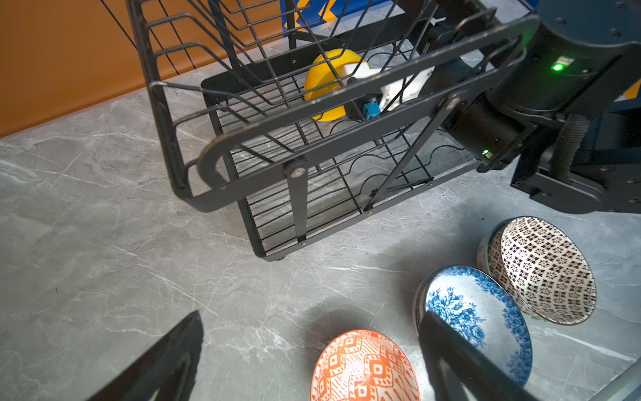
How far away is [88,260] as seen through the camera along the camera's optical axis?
12.98 inches

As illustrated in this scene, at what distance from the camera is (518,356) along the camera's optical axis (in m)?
0.239

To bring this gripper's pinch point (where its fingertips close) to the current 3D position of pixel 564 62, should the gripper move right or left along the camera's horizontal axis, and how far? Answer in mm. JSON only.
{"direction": "right", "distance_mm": 164}

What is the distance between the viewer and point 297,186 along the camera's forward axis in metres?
0.135

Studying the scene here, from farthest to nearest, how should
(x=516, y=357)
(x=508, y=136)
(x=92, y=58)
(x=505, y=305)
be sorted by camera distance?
1. (x=92, y=58)
2. (x=505, y=305)
3. (x=516, y=357)
4. (x=508, y=136)

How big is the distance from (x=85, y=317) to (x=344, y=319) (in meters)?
0.355

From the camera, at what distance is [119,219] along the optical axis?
350 mm

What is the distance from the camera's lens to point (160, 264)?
12.99 inches

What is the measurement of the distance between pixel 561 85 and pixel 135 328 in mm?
501

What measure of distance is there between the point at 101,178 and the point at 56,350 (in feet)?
0.756

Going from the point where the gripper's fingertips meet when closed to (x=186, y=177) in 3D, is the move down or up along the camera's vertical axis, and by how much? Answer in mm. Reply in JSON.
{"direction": "up", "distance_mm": 59}

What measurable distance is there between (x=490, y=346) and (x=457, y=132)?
0.237 m

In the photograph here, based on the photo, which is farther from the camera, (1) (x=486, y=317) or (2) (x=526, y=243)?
(2) (x=526, y=243)

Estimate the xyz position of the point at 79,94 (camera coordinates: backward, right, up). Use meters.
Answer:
(-0.420, -0.437, 0.178)

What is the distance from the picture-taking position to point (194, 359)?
0.085 metres

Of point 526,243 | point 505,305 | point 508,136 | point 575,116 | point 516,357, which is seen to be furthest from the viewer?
point 526,243

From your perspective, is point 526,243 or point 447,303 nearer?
point 447,303

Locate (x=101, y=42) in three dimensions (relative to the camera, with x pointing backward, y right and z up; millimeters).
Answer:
(-373, -352, 239)

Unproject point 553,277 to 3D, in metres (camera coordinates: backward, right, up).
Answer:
(-0.294, 0.315, -0.099)

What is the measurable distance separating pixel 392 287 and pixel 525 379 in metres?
0.148

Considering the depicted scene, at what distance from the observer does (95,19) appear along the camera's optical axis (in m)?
0.347

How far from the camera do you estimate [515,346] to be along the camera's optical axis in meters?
0.245

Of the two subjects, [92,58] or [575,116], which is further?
[92,58]

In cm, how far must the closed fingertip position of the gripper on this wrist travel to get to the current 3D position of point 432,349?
4.8

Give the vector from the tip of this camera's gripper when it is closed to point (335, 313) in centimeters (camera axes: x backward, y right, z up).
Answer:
(-21.9, 3.2, -10.2)

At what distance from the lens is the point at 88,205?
0.356 metres

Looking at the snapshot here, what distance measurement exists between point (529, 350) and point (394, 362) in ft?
0.454
